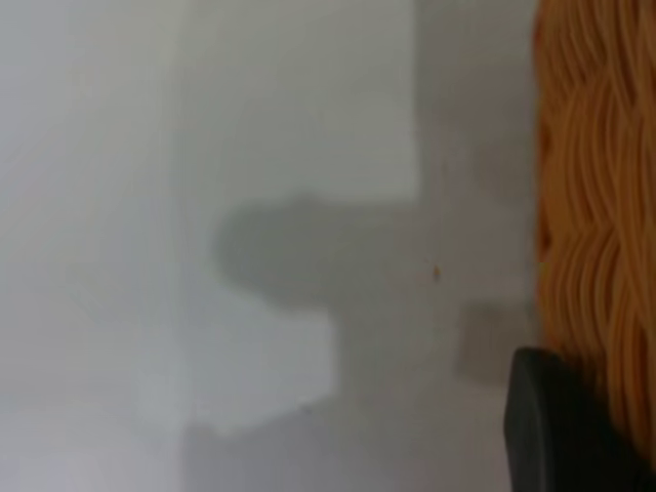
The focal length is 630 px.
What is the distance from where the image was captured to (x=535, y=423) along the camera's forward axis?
0.104m

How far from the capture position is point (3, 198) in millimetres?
202

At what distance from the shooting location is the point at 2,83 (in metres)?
0.206

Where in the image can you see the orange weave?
(595, 205)

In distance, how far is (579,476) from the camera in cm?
8.5

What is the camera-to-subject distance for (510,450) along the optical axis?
0.412ft

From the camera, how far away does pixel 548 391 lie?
0.110 m

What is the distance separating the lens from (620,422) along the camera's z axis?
0.101 m
